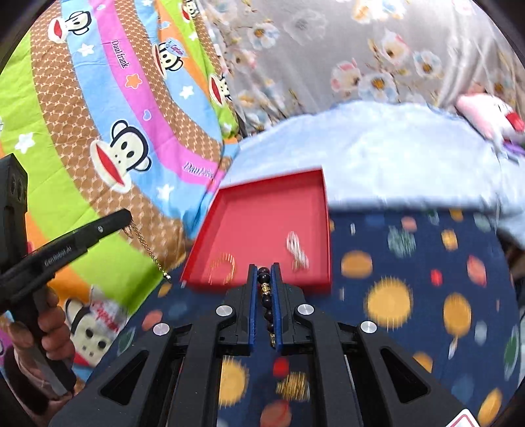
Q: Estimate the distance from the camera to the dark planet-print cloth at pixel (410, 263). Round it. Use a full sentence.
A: The image puts the dark planet-print cloth at pixel (410, 263) at a depth of 10 inches.
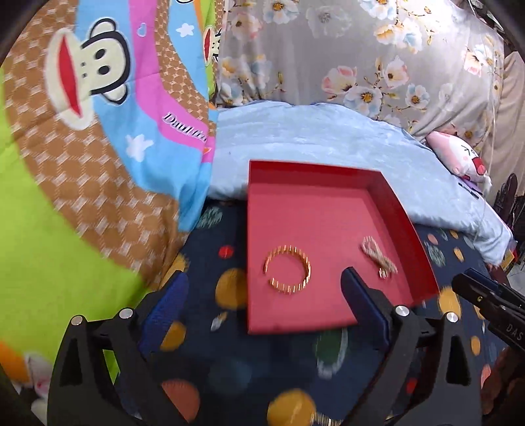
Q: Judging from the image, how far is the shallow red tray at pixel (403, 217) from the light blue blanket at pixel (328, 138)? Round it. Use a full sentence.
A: The shallow red tray at pixel (403, 217) and the light blue blanket at pixel (328, 138) are 18 inches apart.
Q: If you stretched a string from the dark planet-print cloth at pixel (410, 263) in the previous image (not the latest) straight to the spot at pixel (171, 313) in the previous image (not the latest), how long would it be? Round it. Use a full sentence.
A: The dark planet-print cloth at pixel (410, 263) in the previous image (not the latest) and the spot at pixel (171, 313) in the previous image (not the latest) are 16 inches apart.
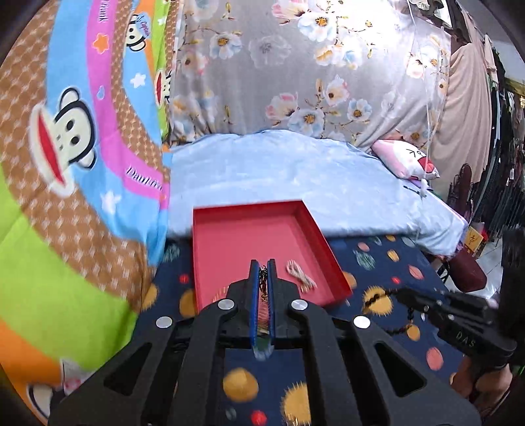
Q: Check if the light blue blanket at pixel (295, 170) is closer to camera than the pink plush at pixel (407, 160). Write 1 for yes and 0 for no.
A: 1
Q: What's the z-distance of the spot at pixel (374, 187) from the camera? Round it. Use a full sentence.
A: The range from the camera to the spot at pixel (374, 187) is 29 inches.
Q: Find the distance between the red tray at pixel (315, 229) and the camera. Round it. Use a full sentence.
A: The distance from the camera to the red tray at pixel (315, 229) is 16 inches.
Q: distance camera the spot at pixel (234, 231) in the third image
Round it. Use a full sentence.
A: From the lens, the spot at pixel (234, 231) in the third image is about 17 inches away.
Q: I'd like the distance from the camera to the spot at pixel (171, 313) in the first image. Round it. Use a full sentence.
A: From the look of it, the spot at pixel (171, 313) in the first image is 12 inches from the camera.
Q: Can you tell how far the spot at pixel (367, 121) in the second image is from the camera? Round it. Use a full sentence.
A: The image puts the spot at pixel (367, 121) in the second image at a depth of 35 inches.
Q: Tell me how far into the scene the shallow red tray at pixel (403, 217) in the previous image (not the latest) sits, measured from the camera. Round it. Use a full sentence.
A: Seen from the camera, the shallow red tray at pixel (403, 217) in the previous image (not the latest) lies at a depth of 10 inches.
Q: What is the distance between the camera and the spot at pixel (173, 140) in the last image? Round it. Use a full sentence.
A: The range from the camera to the spot at pixel (173, 140) in the last image is 41 inches.
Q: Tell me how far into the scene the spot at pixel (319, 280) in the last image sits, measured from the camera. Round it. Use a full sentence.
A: Relative to the camera, the spot at pixel (319, 280) in the last image sits at a depth of 14 inches.
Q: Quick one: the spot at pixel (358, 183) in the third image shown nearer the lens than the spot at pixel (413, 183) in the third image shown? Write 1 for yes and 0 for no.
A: 1
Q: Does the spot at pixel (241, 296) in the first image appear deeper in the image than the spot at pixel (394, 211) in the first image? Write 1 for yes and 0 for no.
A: 0
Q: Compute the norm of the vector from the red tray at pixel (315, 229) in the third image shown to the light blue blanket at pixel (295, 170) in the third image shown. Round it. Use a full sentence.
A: The estimated distance from the light blue blanket at pixel (295, 170) in the third image shown to the red tray at pixel (315, 229) in the third image shown is 16 inches.
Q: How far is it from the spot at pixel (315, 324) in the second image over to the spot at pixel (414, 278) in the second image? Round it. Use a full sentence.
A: The distance separating the spot at pixel (315, 324) in the second image and the spot at pixel (414, 278) in the second image is roughly 6 inches.
